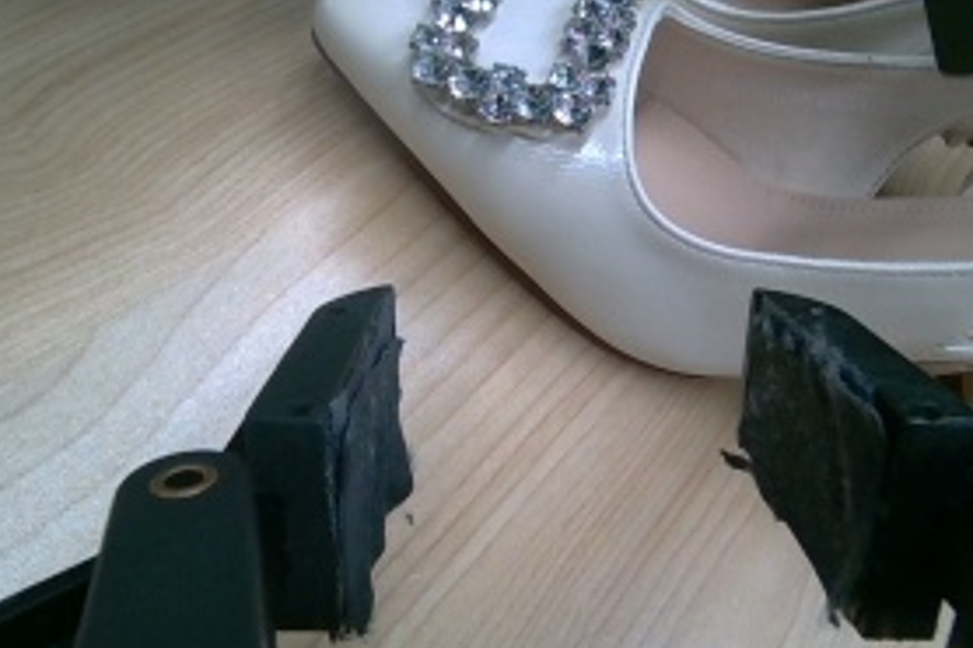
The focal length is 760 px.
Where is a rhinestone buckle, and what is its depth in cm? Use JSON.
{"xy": [488, 96], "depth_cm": 14.7}
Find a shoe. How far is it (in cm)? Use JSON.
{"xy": [705, 134], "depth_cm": 19.3}
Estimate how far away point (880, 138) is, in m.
0.183
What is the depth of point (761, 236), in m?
0.181
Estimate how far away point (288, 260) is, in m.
0.159
